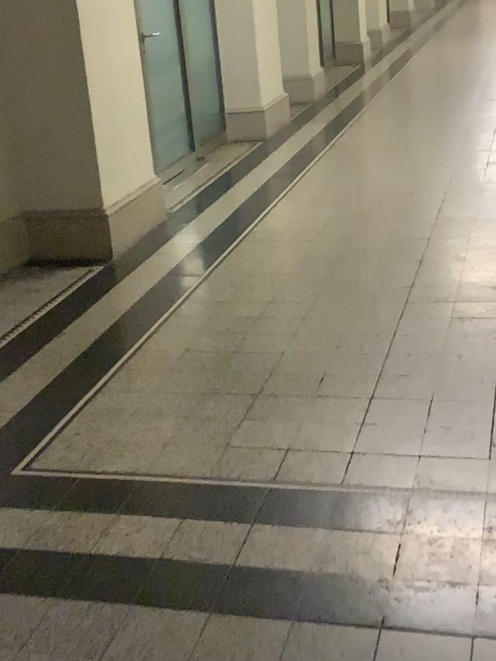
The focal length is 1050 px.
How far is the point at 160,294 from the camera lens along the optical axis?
16.0 ft

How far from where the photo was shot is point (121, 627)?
98.3 inches

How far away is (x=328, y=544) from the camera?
9.08 feet

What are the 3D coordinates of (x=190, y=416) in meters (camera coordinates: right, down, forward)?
(-0.20, 0.29, 3.61)

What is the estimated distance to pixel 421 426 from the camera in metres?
3.35

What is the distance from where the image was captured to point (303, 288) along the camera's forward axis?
4.73 m

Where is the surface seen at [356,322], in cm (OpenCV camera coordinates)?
(44, -3, 427)

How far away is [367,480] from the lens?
3064 millimetres

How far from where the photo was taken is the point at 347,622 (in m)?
2.44

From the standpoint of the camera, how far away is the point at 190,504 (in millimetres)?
3035

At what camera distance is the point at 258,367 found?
396 cm
